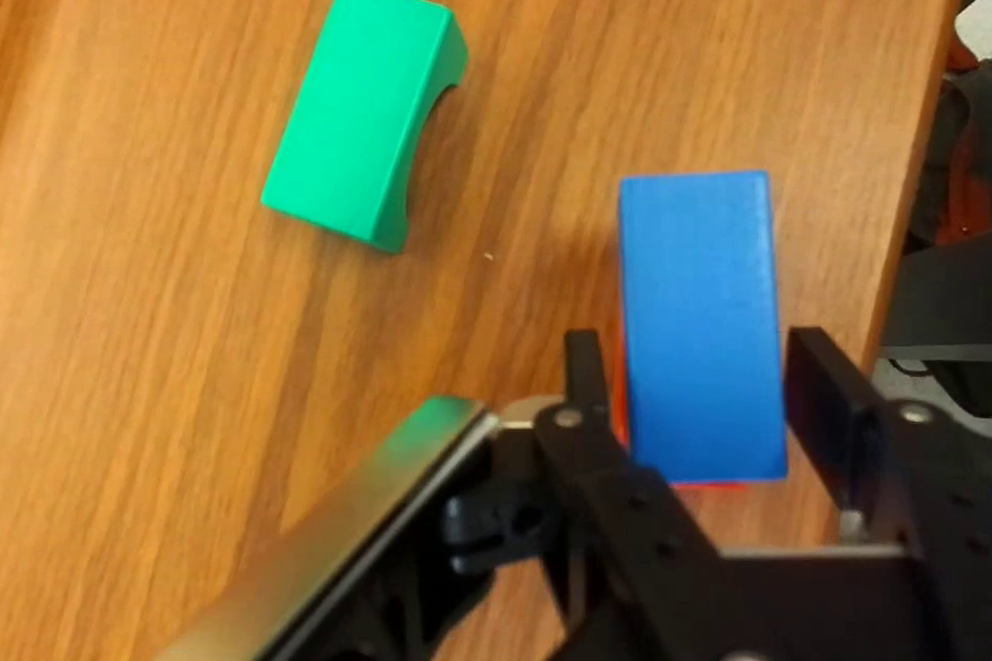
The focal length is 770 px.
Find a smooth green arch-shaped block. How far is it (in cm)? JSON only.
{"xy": [364, 112], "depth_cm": 18.9}
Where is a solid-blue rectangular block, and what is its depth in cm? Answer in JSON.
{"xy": [703, 326], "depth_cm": 15.3}
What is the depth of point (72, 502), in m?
0.211
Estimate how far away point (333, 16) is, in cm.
19.1
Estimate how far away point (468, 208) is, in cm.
21.5
